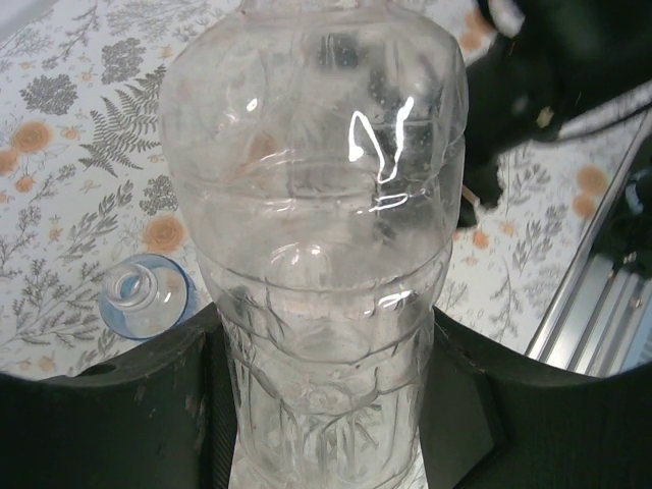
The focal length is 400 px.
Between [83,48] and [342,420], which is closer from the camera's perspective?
[342,420]

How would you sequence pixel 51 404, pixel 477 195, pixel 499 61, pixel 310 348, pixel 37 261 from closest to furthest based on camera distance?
pixel 51 404
pixel 310 348
pixel 499 61
pixel 477 195
pixel 37 261

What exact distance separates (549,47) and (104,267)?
41.2 cm

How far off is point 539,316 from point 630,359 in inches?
4.09

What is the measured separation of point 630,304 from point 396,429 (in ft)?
1.584

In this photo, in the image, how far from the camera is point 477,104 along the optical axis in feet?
0.694

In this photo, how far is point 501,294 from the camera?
43.1cm

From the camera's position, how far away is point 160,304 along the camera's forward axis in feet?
0.907

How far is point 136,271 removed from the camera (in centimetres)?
25.9

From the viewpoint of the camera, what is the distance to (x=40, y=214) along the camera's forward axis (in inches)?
16.44

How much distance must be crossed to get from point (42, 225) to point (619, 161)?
2.233ft

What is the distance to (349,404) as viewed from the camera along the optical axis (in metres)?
0.079

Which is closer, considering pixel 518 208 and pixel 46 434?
pixel 46 434

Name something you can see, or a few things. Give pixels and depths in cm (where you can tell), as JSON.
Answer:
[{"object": "blue-labelled bottle", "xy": [143, 297], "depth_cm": 26.0}, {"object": "plain clear bottle", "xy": [316, 204]}]

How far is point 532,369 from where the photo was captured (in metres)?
0.074

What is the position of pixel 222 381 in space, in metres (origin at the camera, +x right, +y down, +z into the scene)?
(-0.027, 0.037, 0.107)

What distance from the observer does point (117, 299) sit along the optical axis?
9.85 inches

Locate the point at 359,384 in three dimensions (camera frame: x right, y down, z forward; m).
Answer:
(0.007, 0.027, 0.079)
